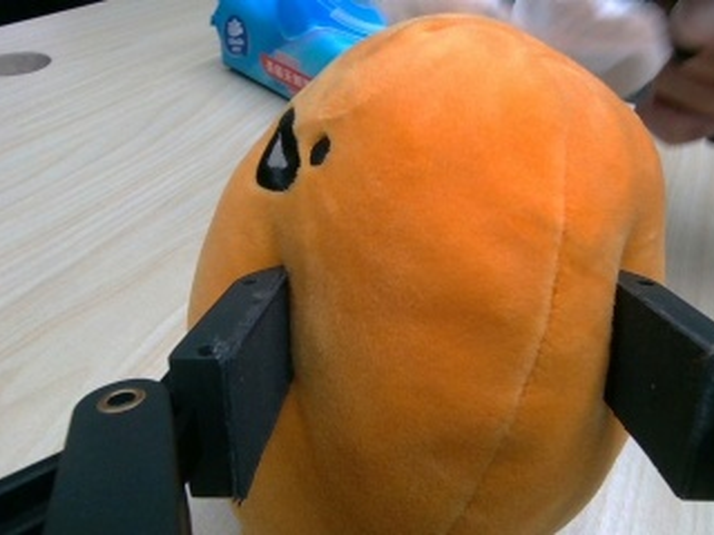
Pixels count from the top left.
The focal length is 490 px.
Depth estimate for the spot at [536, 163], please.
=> I'd say 2.8in.
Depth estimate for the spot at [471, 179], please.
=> I'd say 2.8in.
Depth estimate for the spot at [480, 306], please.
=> I'd say 2.8in.
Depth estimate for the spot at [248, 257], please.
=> I'd say 3.7in.
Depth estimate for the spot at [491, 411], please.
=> I'd say 2.8in.
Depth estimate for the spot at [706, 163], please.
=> I'd say 11.9in.
